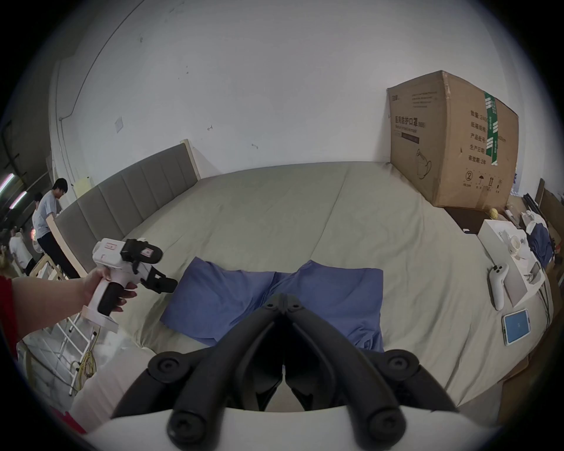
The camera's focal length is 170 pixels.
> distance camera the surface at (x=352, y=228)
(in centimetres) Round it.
The depth is 43 centimetres.
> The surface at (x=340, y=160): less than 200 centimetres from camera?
yes
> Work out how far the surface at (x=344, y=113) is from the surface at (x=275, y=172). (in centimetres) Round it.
59 centimetres
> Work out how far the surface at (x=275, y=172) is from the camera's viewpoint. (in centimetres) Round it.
I'd estimate 98 centimetres.
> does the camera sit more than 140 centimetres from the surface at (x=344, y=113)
no
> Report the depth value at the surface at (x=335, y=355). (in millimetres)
About 49 millimetres.
